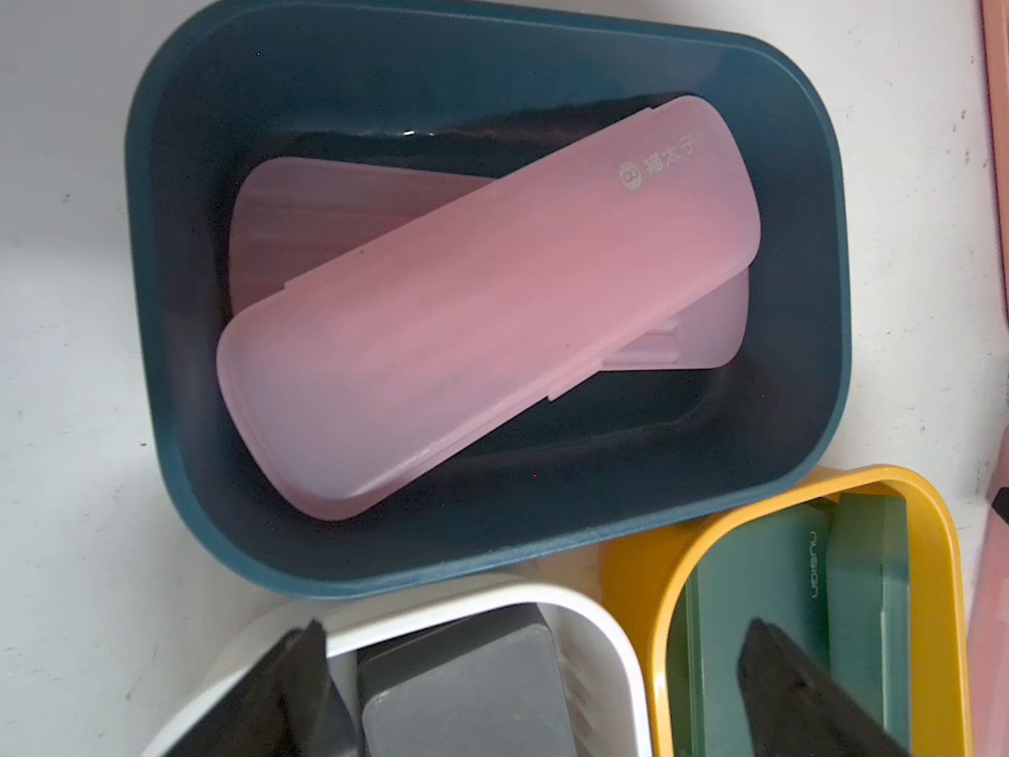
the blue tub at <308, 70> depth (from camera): 17.2 cm
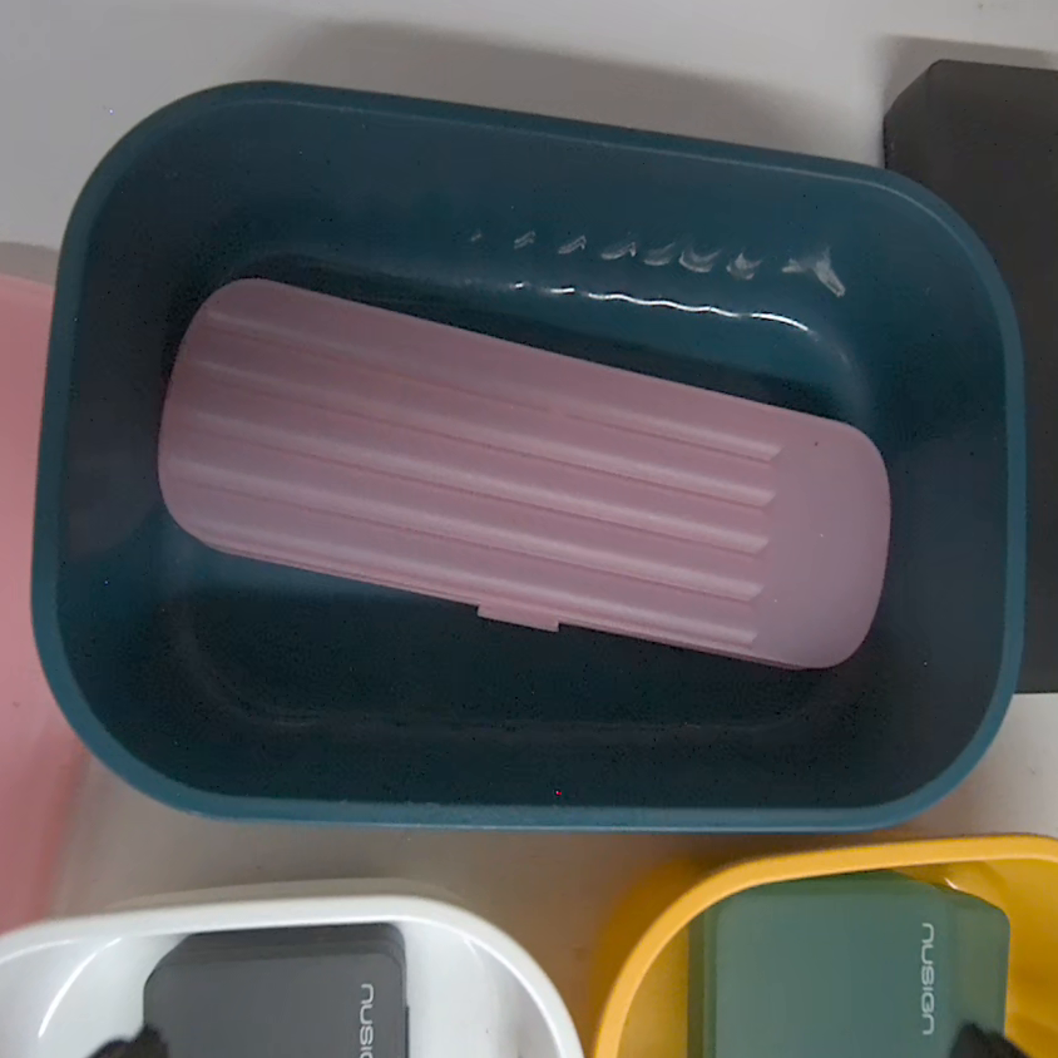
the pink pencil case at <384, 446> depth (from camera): 24.0 cm
